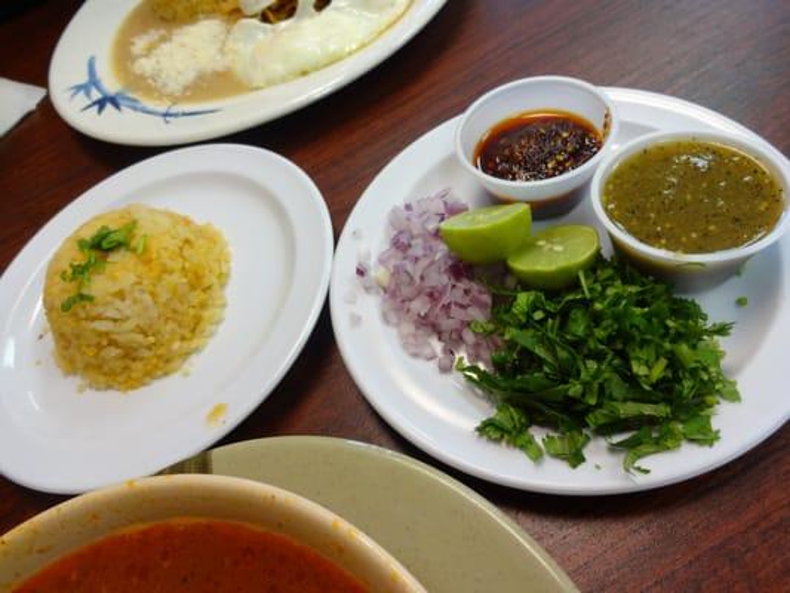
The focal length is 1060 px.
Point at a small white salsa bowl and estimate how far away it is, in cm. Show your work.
Position in the image: (535, 103)
Edge pixels: (460, 160), (615, 111)
Size in the image = √((615 - 460)² + (160 - 111)²) = 163 px
Actual size ≈ 7.8 cm
Distance = focal length · actual size / size in the image = 1060 · 7.8 / 163 = 50.7 cm
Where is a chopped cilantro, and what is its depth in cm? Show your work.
Position in the image: (602, 366)
Edge pixels: (457, 366), (721, 366)
Size in the image = 721 - 457 = 264 px
Actual size ≈ 10.5 cm
Distance = focal length · actual size / size in the image = 1060 · 10.5 / 264 = 42.2 cm
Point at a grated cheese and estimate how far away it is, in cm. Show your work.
Position in the image: (181, 55)
Edge pixels: (135, 73), (227, 34)
Size in the image = √((227 - 135)² + (73 - 34)²) = 100 px
Actual size ≈ 6.3 cm
Distance = focal length · actual size / size in the image = 1060 · 6.3 / 100 = 66.8 cm
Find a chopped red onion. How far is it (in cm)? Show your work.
Position in the image: (430, 286)
Edge pixels: (405, 203), (451, 369)
Size in the image = √((451 - 405)² + (369 - 203)²) = 172 px
Actual size ≈ 7.7 cm
Distance = focal length · actual size / size in the image = 1060 · 7.7 / 172 = 47.5 cm
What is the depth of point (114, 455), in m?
0.461
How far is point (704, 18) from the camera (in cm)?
57.7
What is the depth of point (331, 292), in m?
0.483
